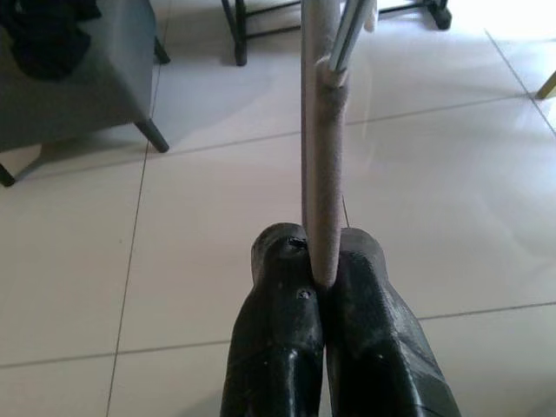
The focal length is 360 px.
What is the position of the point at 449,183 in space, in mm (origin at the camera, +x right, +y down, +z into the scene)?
(411, -62, 848)

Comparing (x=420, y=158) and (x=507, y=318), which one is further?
(x=420, y=158)

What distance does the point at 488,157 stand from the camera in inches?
34.12

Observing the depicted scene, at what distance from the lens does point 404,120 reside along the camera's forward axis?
3.107ft

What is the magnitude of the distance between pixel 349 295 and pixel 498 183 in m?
0.929

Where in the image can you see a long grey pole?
(319, 164)

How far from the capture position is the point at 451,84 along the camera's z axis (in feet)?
3.247

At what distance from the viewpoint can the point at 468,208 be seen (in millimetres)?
819

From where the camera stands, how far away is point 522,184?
829 mm

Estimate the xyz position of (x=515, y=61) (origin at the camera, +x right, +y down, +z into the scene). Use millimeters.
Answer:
(679, -428, 1001)

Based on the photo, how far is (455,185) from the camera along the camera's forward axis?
0.845 metres

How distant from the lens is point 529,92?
93.9 centimetres

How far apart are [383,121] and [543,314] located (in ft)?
1.885

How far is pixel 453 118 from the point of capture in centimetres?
92.9

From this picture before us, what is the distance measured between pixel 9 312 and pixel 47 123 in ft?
1.553

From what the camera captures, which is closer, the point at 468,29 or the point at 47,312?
the point at 47,312

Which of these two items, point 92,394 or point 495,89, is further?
point 495,89

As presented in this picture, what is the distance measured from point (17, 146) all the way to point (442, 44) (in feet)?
4.087
